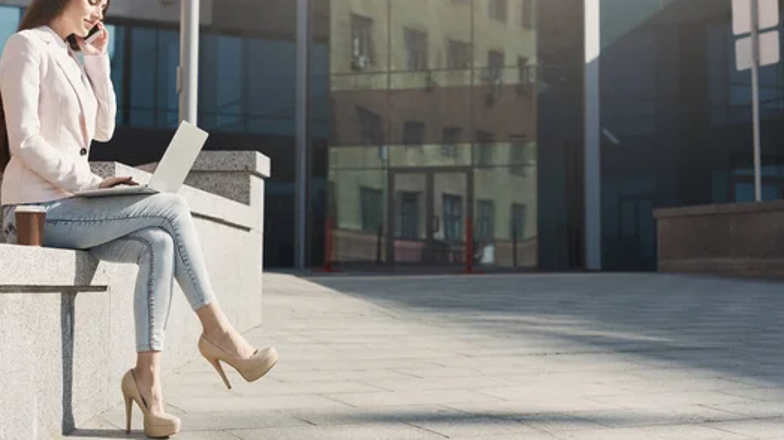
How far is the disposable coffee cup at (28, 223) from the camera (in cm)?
469.1
